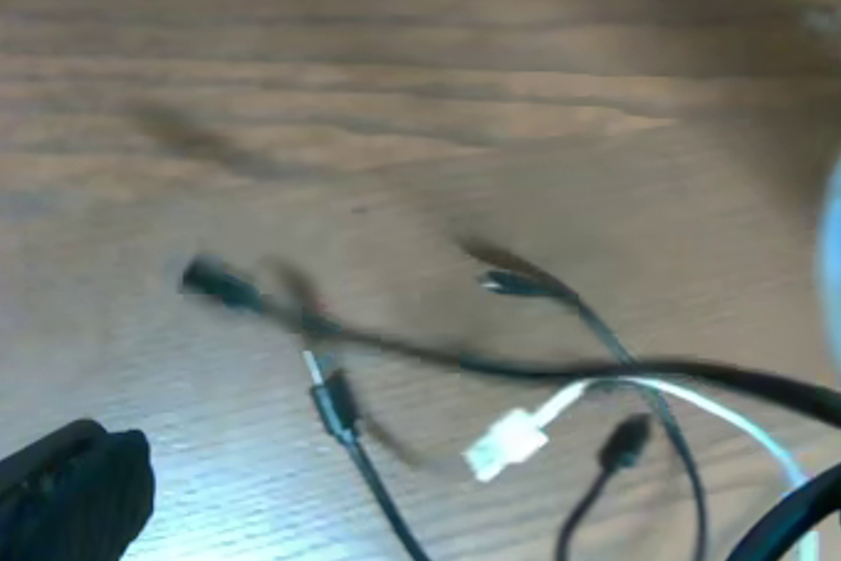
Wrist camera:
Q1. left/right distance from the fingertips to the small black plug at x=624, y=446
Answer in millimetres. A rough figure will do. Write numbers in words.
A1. Right: fifty-three millimetres

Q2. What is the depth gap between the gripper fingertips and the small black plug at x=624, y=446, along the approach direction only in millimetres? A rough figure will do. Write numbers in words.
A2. Two hundred millimetres

